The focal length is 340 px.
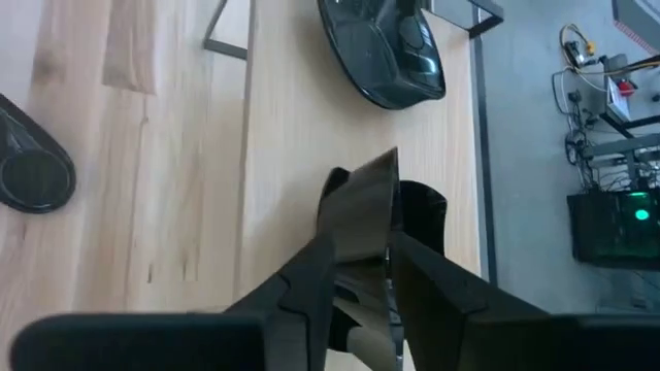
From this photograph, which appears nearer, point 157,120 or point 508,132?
point 157,120

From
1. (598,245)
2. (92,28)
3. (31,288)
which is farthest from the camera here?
(598,245)

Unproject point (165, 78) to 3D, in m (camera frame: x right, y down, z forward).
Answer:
(-0.147, -0.098, 0.296)

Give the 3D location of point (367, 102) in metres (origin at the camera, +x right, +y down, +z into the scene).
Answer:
(0.025, -0.057, 0.221)

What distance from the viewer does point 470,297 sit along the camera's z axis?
64mm

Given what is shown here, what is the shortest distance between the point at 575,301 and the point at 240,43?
255.6 centimetres

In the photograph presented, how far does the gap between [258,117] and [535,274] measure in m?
2.193

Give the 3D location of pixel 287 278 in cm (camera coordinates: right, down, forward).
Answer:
(-0.9, 2.0, 7.2)

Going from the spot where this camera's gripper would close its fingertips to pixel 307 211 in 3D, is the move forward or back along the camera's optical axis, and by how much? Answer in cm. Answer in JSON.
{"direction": "forward", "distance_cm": 8.0}

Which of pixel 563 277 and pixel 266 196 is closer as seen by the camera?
pixel 266 196

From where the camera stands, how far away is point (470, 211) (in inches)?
10.37

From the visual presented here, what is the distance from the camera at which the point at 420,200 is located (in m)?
0.183

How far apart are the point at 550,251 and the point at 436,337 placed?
7.806 feet

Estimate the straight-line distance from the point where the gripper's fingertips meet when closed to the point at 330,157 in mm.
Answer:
100

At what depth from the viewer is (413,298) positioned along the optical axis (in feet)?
0.273

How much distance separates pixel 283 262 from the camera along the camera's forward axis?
17.8 cm

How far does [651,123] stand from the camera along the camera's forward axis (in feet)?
8.274

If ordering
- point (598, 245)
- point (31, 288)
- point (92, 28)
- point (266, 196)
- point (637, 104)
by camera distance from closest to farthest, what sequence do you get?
point (266, 196) < point (31, 288) < point (92, 28) < point (598, 245) < point (637, 104)

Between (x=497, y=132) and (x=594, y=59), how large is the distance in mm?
1560

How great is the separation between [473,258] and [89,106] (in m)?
0.327

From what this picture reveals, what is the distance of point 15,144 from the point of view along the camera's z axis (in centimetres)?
22.8

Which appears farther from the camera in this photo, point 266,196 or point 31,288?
point 31,288

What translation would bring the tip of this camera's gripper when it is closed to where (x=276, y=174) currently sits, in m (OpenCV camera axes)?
(-0.040, -0.026, 0.073)

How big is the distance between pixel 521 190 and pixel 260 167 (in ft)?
6.954

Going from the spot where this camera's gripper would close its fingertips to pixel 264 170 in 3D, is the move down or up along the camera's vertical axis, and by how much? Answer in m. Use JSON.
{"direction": "up", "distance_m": 0.028}

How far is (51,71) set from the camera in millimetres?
255

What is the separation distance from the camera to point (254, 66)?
183 millimetres
